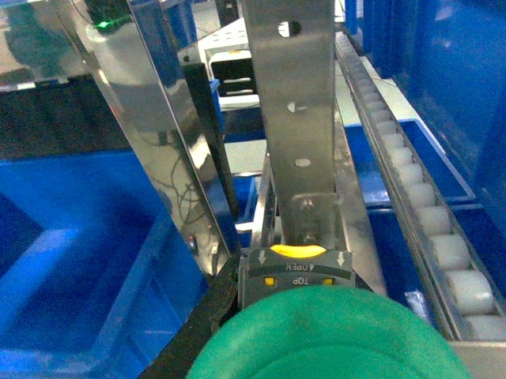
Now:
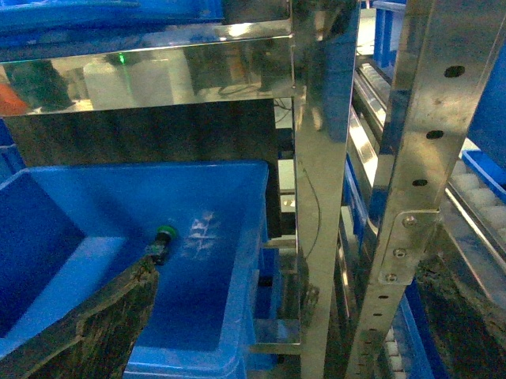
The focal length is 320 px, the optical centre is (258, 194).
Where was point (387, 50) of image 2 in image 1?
[355, 17]
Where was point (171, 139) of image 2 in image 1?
[104, 126]
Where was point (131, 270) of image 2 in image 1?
on the gripper
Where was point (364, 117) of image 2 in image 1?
hidden
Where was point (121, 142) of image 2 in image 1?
[56, 132]
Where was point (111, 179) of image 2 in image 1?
[53, 171]
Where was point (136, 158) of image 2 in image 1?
[74, 148]
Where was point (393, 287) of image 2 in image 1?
hidden
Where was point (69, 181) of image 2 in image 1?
[13, 176]
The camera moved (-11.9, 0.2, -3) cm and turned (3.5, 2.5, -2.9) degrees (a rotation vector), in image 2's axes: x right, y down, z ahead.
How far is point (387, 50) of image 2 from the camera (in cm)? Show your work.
In image 1: (355, 17)
Lens distortion: small
Corrected for the turn = (355, 17) rotated by (-3.5, -2.5, 2.9) degrees = (345, 48)
Shift in x = 345 − 387 = -42 px
Pixels from centre = 345 − 258 = 87 px
Depth = (focal length × move right − pixels from centre × move ahead) ÷ shift = (320 × (-11.9) − 87 × (-3)) ÷ (-42) = (-3808 − (-261)) ÷ (-42) = -3547 ÷ (-42) = 84.5 cm
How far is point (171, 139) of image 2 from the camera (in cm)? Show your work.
In image 1: (104, 126)
Lens distortion: small
Corrected for the turn = (104, 126) rotated by (-3.5, -2.5, 2.9) degrees = (92, 137)
Shift in x = 92 − 171 = -79 px
Pixels from centre = 92 − 258 = -166 px
Depth = (focal length × move right − pixels from centre × move ahead) ÷ shift = (320 × (-11.9) − (-166) × (-3)) ÷ (-79) = (-3808 − 498) ÷ (-79) = -4306 ÷ (-79) = 54.5 cm
